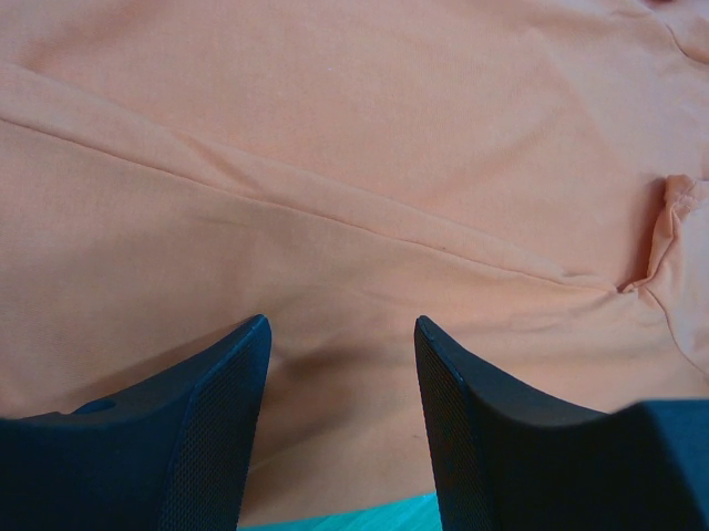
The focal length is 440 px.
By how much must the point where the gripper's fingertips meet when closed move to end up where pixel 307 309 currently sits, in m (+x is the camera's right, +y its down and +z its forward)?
(-0.012, -0.005, 0.011)

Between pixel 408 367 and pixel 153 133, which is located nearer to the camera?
pixel 153 133

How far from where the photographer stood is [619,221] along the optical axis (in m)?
0.27

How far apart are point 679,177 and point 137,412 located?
0.36 meters

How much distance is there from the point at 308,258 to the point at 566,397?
16.2 cm

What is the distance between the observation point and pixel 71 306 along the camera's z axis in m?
0.12

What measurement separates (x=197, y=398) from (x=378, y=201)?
115 millimetres

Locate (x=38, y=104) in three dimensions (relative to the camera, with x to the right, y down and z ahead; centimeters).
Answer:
(-9.2, -4.8, 12.4)

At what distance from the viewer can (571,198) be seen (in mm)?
243

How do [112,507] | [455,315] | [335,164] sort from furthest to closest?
1. [455,315]
2. [335,164]
3. [112,507]

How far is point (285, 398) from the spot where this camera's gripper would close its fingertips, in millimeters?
33

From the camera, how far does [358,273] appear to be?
172 millimetres

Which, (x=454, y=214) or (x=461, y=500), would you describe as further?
(x=454, y=214)

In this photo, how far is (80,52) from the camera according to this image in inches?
5.12

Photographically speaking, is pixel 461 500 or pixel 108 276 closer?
pixel 461 500

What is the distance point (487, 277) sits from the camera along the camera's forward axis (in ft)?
0.68

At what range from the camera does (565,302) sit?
0.766ft

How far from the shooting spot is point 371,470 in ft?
0.55

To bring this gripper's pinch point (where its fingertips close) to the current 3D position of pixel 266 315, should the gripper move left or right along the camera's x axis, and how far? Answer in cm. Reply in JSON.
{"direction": "left", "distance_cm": 2.6}

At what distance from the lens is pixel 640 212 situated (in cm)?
27.9

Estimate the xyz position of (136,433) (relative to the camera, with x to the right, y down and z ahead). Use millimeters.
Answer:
(-32, 24, 63)

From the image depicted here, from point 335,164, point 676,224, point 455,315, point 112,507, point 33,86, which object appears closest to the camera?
point 112,507

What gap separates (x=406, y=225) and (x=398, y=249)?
12 mm

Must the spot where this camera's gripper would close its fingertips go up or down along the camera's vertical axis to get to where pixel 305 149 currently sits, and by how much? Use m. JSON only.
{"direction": "up", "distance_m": 0.065}

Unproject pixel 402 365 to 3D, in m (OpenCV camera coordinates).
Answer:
(0.019, 0.039, 0.179)

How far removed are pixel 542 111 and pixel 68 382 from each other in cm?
24.8

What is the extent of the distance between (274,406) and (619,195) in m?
0.24
